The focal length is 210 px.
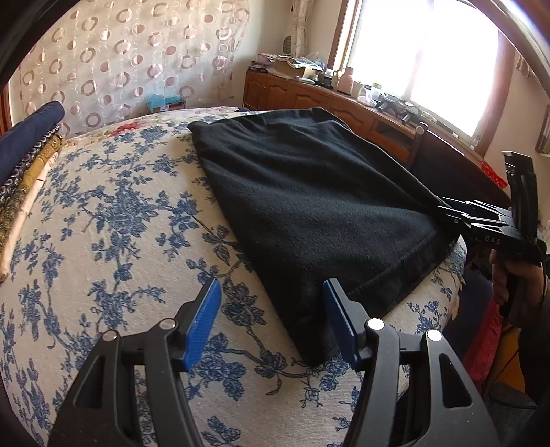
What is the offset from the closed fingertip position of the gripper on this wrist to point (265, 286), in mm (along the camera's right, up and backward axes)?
(-5, -3, -5)

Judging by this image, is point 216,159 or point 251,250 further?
point 216,159

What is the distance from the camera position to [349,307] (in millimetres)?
86

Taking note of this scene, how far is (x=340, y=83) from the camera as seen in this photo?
1.328m

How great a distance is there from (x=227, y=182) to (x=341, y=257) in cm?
12.5

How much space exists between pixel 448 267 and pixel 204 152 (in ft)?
1.051

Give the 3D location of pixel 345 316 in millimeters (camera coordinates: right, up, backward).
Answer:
(31, -37, -81)

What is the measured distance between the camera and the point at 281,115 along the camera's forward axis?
0.315m

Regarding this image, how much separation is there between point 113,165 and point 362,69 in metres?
1.952

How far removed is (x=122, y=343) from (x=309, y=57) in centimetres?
227.9

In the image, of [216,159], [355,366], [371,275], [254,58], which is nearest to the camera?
[355,366]

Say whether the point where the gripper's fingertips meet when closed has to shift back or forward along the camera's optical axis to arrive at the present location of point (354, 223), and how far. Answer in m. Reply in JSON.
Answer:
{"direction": "forward", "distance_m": 0.030}

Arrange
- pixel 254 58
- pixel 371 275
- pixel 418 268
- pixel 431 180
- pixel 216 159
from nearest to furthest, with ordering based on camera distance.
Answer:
pixel 371 275
pixel 418 268
pixel 216 159
pixel 431 180
pixel 254 58

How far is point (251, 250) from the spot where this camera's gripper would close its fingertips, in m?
0.031

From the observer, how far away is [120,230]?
147 mm

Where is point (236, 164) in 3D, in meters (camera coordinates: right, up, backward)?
(-0.040, 0.068, -0.215)

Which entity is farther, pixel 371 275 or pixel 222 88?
pixel 222 88

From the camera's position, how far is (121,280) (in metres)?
0.119

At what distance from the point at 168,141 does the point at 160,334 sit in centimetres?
28.3

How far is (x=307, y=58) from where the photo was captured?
1.542 meters

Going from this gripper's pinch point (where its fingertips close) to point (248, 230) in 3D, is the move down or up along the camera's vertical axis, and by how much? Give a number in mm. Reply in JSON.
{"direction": "up", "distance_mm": 33}

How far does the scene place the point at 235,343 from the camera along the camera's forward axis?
10.9cm

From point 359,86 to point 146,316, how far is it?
175.7 centimetres

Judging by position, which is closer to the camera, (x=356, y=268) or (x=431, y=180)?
(x=356, y=268)

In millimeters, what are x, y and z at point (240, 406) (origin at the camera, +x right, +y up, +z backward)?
(-18, -95, -82)

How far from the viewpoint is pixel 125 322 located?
10.0 centimetres

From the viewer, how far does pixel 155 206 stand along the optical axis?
0.571ft
